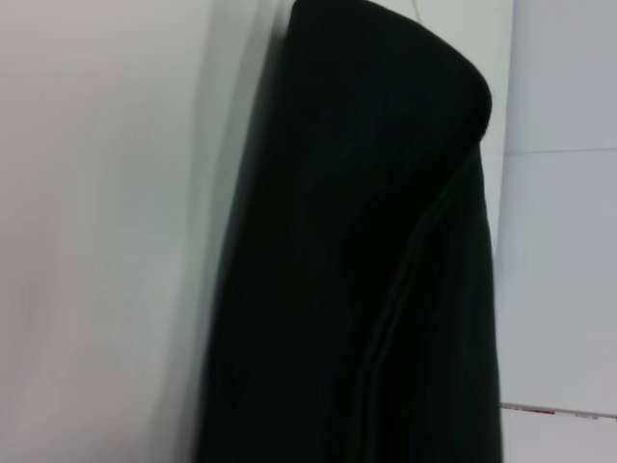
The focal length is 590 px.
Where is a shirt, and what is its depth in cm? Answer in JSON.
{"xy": [366, 261], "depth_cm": 20.0}
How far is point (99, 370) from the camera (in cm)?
14.3
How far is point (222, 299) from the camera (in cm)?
19.0
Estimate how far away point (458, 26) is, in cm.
55.2
